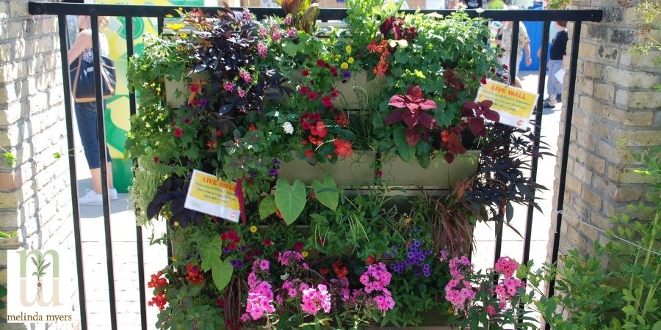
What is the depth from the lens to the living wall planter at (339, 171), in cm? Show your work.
Edge pixels: (277, 177), (373, 167)
Actual size parallel to the image plane ≈ 35.2 cm
Size in pixels = √((373 - 277)² + (177 - 167)²) = 97 px
Focal length ≈ 610 px
Distance from the camera = focal length × actual size / size in pixels = 610 × 35.2 / 97 = 221.4 cm
